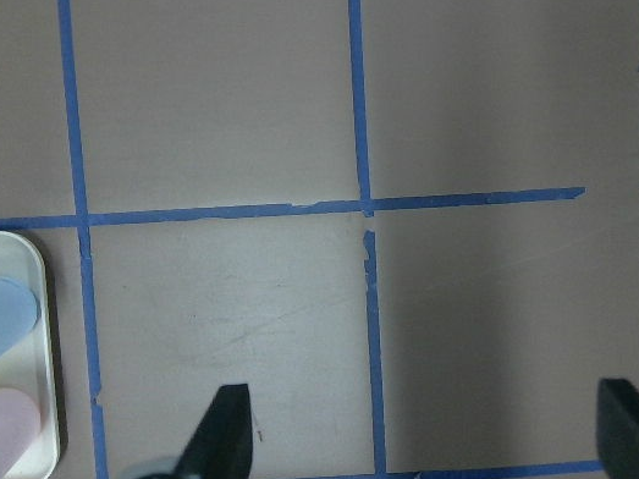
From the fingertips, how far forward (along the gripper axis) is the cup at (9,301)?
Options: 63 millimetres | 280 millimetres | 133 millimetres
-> 280 millimetres
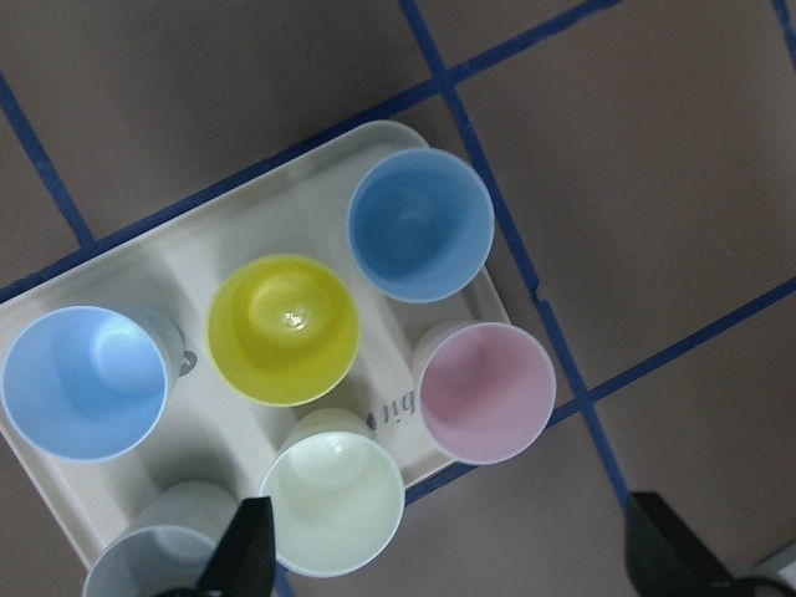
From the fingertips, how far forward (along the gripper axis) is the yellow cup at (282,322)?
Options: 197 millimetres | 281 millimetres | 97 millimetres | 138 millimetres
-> 197 millimetres
